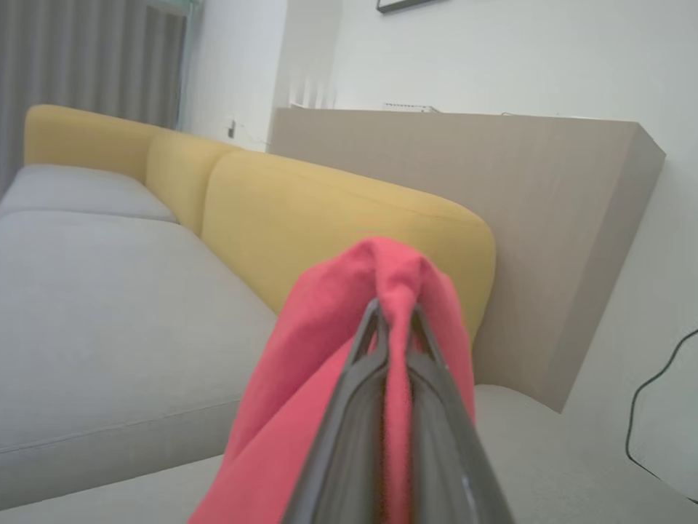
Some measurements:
**Looking at this photo, what's the depth of the beige panel seen at (507, 181)?**
~765 mm

**Depth to point (411, 32), please.**
~1382 mm

**Estimate the depth separation of point (124, 153) relative to the garment seen at (334, 328).**
~2225 mm

**Farther one, point (153, 233) or point (499, 348)?**
point (153, 233)

**The garment seen at (334, 328) is how far from point (153, 233)?**
~1210 mm

**How far back from the lens is point (215, 209)?**
~1325 mm

**From where this photo was taken, how far away is point (267, 161)?**
~1157 mm

